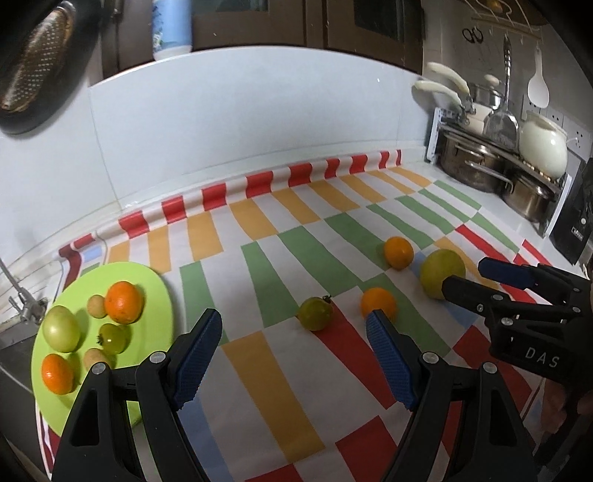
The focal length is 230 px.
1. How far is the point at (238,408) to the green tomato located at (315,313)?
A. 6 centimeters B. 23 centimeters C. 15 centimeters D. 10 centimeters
D
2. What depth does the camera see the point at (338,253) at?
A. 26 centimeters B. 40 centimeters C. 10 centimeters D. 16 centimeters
A
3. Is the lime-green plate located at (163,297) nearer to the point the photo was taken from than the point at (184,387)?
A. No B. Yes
A
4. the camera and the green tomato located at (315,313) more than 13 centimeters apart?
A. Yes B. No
A
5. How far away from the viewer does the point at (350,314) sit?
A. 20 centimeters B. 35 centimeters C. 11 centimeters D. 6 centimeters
A
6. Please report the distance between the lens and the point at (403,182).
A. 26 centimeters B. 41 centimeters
B
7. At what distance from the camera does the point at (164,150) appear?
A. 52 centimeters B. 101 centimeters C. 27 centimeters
C
